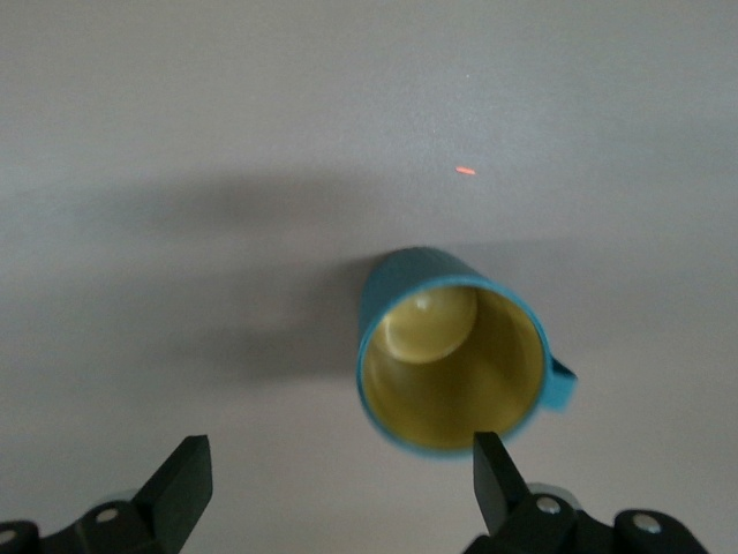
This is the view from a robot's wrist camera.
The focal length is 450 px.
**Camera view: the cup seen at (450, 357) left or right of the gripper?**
right

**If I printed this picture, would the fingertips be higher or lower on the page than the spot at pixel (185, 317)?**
lower

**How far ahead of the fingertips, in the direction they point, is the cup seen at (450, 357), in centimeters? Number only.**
12.1

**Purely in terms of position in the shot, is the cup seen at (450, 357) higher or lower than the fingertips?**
higher

